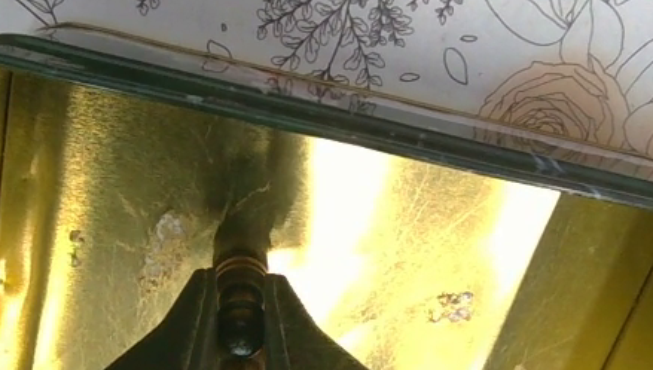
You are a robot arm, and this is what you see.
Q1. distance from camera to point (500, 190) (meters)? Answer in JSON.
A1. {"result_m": 0.165}

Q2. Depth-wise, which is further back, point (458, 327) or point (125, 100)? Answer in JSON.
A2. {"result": "point (458, 327)"}

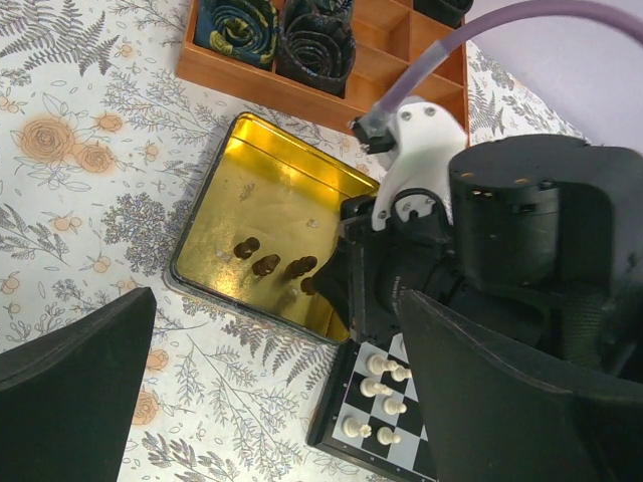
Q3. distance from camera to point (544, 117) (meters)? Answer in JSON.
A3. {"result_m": 0.708}

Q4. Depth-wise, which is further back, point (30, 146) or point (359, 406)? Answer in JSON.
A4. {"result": "point (359, 406)"}

